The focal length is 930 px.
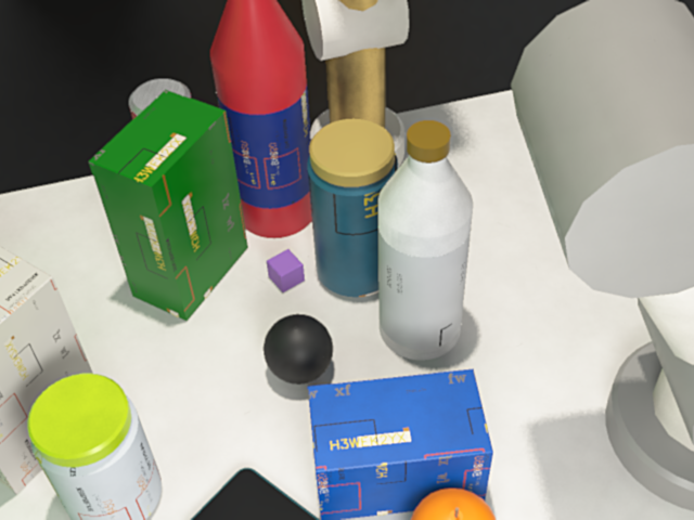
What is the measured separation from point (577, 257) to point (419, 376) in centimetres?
24.2

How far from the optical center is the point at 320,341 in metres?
0.731

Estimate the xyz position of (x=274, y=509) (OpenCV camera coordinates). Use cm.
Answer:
(-5.3, 18.3, 68.2)

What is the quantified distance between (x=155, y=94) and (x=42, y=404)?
0.304 metres

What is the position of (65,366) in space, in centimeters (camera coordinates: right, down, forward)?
(-20.8, 7.9, 68.8)

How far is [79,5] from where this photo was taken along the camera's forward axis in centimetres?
259.6

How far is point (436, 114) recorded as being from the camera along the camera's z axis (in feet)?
3.217

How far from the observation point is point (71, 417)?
0.613m

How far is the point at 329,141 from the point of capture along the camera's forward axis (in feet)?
2.401

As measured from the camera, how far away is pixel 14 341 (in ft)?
2.063

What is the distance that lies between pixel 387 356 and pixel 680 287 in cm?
33.4

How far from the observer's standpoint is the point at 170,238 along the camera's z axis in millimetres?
735

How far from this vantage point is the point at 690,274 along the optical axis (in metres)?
0.474

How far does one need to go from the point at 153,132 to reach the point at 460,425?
1.061 ft

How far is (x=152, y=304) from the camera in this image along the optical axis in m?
0.820

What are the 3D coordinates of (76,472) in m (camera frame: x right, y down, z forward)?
(-0.177, 0.139, 0.606)

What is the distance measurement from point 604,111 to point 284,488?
397mm
